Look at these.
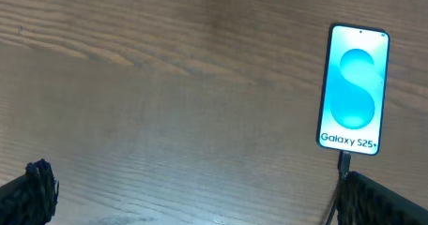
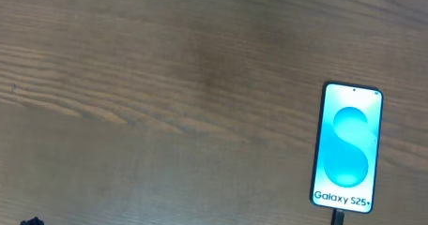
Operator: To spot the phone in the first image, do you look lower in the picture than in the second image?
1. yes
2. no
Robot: 2.
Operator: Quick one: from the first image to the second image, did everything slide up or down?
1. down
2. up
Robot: 1.
